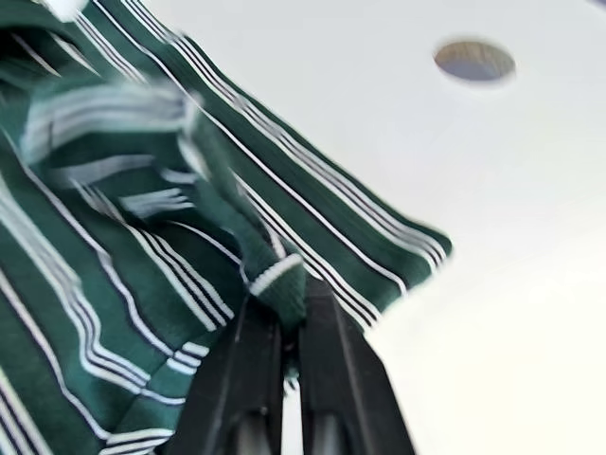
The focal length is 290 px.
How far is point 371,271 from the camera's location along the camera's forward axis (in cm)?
14.0

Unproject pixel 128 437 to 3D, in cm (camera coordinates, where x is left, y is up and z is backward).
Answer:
(6.6, -7.2, -10.8)

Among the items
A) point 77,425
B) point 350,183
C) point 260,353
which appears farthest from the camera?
point 350,183

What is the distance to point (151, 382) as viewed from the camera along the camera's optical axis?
0.370ft

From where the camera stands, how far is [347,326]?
66 mm

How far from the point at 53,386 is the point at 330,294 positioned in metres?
0.135

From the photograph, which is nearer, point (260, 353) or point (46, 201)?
point (260, 353)

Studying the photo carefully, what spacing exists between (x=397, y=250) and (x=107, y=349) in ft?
0.452

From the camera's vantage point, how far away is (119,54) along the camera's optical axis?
0.206 m

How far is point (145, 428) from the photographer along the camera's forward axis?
10.7 centimetres

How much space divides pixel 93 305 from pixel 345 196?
5.23 inches

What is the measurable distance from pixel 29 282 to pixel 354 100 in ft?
0.727

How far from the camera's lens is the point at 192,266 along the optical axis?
0.127 m

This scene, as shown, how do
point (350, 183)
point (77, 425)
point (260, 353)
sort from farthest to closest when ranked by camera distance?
point (350, 183)
point (77, 425)
point (260, 353)

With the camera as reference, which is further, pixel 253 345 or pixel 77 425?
pixel 77 425

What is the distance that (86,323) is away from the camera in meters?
0.128

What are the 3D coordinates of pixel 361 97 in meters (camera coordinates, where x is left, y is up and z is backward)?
(-0.044, 0.109, -0.209)

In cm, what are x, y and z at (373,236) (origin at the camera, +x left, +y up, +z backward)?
(-3.7, 0.5, -14.7)

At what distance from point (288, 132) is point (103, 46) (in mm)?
159

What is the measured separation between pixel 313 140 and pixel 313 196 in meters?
0.041

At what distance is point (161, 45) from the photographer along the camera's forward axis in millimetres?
214

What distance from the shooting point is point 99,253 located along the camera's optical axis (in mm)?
136

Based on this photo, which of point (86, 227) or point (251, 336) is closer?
point (251, 336)
